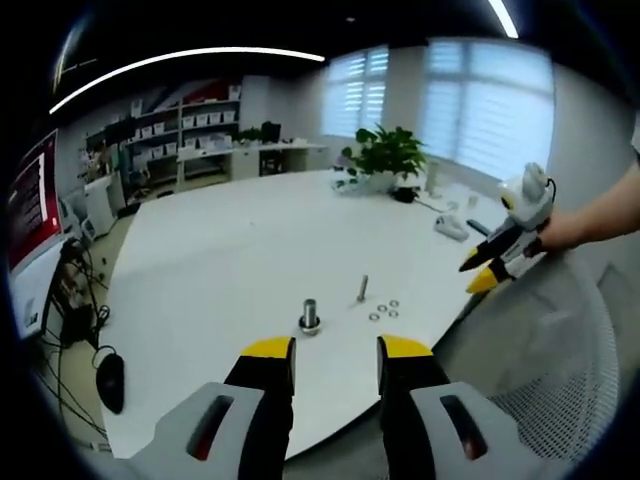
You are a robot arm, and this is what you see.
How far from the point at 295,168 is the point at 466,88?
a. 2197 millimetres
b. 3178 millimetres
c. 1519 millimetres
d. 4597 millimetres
b
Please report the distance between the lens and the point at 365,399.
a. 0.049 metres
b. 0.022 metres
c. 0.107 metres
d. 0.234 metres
d
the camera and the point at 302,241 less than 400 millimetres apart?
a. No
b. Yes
a
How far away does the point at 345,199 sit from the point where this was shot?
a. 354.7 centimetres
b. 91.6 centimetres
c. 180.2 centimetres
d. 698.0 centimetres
b
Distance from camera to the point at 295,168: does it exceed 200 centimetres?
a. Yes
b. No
a
